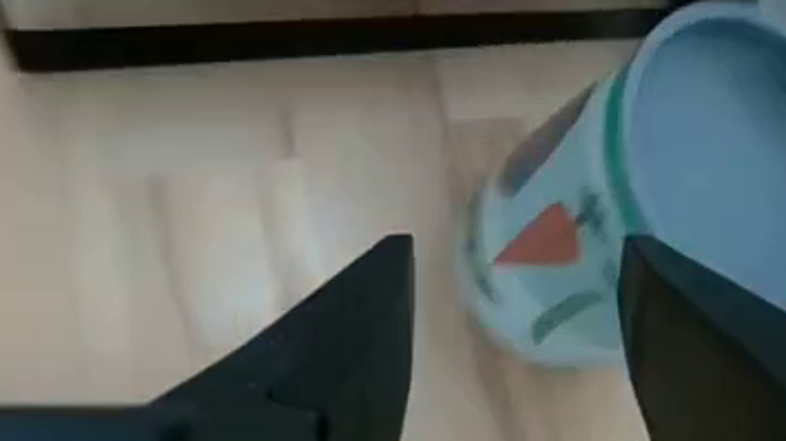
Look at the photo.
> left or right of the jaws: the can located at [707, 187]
right
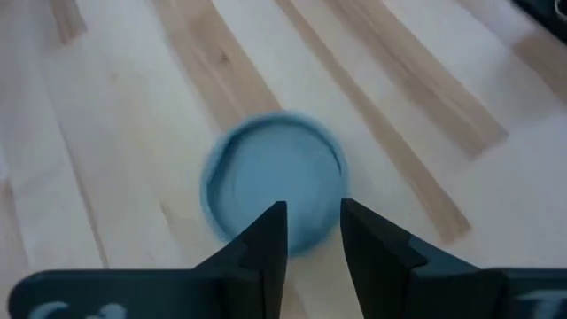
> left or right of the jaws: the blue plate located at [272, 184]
left
